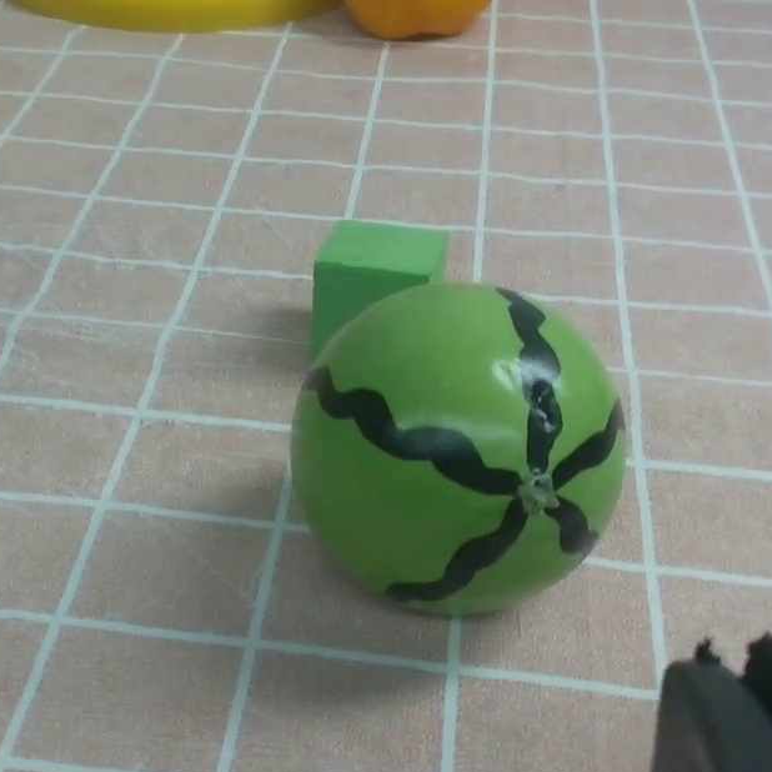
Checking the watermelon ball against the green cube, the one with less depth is the watermelon ball.
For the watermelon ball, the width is 2.9 in.
